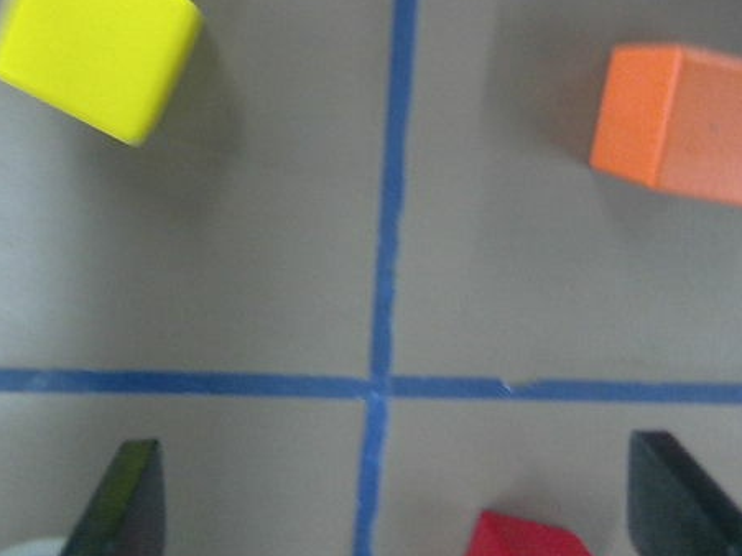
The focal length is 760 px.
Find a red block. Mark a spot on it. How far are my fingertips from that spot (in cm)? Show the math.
Where the fingertips would meet: at (389, 452), depth ≈ 16.0 cm
Red block: at (507, 545), depth ≈ 31.8 cm
Forward = object depth − fingertip depth = 31.8 − 16.0 = 15.8 cm
Right of the fingertips ≈ 6.2 cm
Down from the fingertips ≈ 9.6 cm
Total distance = √(forward² + right² + down²) = √(15.8² + 6.2² + 9.6²) = 19.5 cm
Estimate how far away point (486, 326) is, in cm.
32.5
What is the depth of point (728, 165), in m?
0.273
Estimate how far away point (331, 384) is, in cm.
32.1
